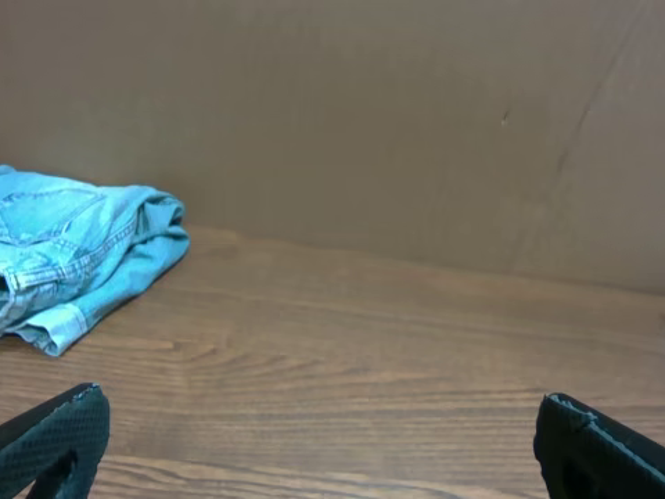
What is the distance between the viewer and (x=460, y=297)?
598mm

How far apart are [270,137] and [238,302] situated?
0.22 metres

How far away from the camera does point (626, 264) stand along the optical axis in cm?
69.8

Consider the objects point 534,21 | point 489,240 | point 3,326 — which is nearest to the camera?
point 3,326

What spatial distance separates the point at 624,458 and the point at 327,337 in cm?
40.5

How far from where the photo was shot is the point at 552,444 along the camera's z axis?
0.294ft

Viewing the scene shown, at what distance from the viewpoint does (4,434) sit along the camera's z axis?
0.224 feet

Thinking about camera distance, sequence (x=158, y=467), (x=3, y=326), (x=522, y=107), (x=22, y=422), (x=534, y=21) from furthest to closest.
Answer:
1. (x=522, y=107)
2. (x=534, y=21)
3. (x=3, y=326)
4. (x=158, y=467)
5. (x=22, y=422)

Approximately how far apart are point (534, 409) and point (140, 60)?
0.56 metres

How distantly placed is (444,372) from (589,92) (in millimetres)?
393

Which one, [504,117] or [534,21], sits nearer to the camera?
[534,21]

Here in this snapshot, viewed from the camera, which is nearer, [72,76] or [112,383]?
[112,383]

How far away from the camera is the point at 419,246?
26.05 inches

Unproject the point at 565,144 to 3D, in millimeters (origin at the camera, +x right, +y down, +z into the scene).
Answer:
(306, -137, 592)

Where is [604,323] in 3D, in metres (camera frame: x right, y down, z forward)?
(0.367, 0.100, 0.608)

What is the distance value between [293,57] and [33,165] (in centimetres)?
36.7

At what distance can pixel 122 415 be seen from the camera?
0.33 m

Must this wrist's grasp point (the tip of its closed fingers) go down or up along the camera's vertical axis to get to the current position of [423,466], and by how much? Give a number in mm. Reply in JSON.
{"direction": "down", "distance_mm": 133}

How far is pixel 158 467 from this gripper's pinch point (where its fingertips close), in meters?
0.26

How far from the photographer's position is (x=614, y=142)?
59.3 centimetres

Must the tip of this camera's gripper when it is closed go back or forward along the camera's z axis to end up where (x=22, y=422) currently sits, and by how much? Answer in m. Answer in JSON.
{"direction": "back", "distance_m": 0.023}

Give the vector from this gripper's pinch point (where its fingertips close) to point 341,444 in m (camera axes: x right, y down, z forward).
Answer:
(0.009, 0.118, 0.254)

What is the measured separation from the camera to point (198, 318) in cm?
45.2

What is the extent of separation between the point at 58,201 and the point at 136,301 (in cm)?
16.6

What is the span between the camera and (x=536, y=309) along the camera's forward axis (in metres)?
0.61

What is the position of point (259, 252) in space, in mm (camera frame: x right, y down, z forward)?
(-97, 5, 597)

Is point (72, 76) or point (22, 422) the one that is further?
point (72, 76)
